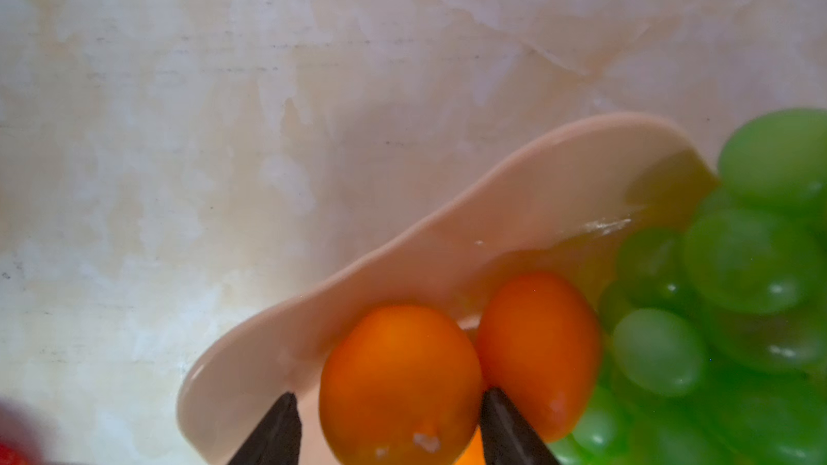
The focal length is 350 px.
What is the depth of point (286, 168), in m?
0.140
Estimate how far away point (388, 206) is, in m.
0.141
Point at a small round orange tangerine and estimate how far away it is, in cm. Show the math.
Location: (401, 378)
Edge pixels: (320, 385), (479, 406)
Apparent size = sqrt((479 - 320)^2 + (406 - 385)^2) = 160 px
Real size: about 4.1 cm
Depth = focal length * real size / apparent size = 350 * 4.1 / 160 = 9.0 cm
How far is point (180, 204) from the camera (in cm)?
14.4
